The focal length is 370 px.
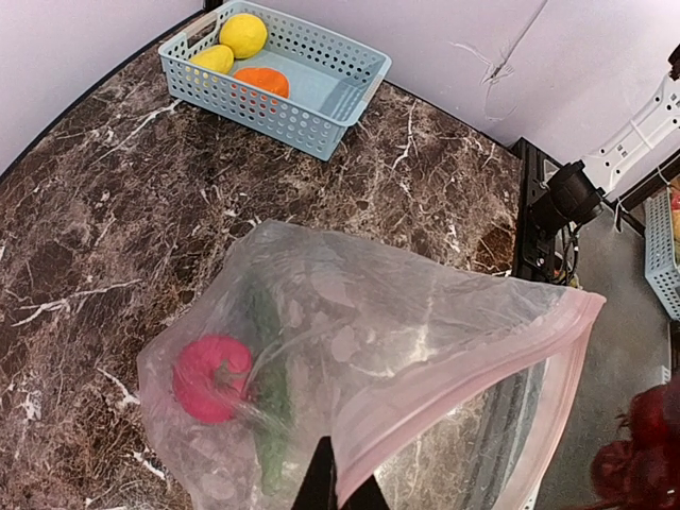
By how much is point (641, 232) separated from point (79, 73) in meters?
1.186

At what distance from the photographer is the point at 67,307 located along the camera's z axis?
0.321 metres

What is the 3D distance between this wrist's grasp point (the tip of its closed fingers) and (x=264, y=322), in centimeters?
27.1

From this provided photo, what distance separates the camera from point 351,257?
406mm

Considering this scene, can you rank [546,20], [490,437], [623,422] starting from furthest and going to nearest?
[546,20]
[623,422]
[490,437]

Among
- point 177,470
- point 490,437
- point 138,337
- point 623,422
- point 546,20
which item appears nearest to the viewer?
point 177,470

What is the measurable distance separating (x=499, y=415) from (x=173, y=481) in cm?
37.5

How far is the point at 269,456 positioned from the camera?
0.288 m

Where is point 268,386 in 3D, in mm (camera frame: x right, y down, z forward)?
(-57, 118, 315)

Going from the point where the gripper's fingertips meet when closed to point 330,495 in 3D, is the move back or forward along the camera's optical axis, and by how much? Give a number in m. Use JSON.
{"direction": "back", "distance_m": 0.027}

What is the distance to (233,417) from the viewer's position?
30.3cm

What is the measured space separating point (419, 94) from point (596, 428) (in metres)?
0.694

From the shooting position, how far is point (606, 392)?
44.0 cm

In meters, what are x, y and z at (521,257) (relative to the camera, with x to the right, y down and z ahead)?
(0.288, 0.002, 0.502)

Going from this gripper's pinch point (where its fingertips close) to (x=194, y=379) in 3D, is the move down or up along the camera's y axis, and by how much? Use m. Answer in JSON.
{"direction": "down", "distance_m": 0.060}

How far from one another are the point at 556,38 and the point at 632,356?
58.4 centimetres

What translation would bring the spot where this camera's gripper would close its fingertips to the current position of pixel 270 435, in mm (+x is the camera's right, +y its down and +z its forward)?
(-56, 104, 201)

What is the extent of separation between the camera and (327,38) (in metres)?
0.519

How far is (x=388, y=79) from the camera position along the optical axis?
687 millimetres

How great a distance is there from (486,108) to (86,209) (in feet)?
2.337

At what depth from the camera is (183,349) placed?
0.333m

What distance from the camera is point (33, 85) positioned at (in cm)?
35.6

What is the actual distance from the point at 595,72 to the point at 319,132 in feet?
1.739

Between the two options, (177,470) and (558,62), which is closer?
(177,470)

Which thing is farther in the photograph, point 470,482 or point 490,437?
point 490,437

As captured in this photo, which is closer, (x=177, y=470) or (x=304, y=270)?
(x=177, y=470)

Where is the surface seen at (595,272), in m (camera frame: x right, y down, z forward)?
(0.482, 0.029, 0.544)
